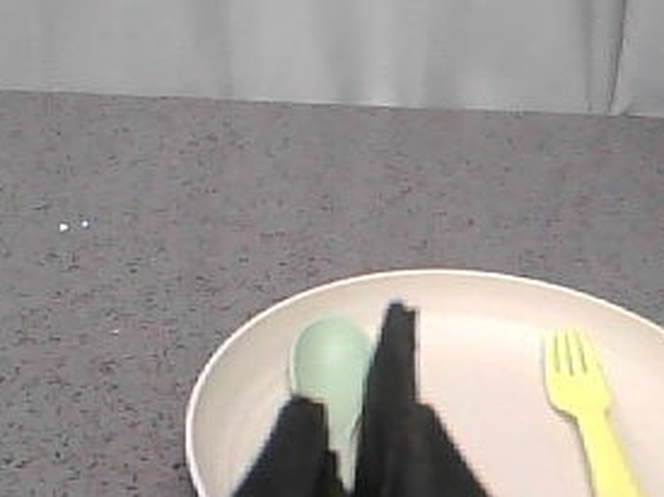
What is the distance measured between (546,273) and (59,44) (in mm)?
354

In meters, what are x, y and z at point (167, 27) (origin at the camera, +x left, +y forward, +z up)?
(0.104, 0.754, 0.141)

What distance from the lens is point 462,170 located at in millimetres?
705

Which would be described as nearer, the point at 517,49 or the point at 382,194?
the point at 382,194

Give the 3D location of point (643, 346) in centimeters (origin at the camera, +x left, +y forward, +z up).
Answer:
(-13.4, 50.7, -4.2)

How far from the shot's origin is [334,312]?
52.0cm

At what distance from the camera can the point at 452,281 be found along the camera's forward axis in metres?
0.54

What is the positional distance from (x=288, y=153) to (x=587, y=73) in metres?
0.21

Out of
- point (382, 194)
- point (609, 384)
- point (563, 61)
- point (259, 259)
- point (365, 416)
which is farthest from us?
point (563, 61)

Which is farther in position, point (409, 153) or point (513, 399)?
point (409, 153)

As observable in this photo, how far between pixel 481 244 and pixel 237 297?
0.454ft

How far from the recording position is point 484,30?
2.482ft

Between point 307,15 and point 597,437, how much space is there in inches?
14.94

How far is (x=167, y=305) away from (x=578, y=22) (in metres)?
0.35

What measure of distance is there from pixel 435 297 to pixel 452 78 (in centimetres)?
27.4

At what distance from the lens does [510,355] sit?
0.52 meters

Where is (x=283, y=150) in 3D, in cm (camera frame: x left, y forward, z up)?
(2.9, 71.6, 5.9)

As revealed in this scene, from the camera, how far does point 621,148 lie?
0.74 meters

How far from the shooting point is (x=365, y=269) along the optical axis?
0.60m

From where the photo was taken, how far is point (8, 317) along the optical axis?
54.8 centimetres

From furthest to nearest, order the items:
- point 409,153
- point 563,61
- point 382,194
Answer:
point 563,61
point 409,153
point 382,194

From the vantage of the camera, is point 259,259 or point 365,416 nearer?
point 365,416

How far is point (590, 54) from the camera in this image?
0.77 metres
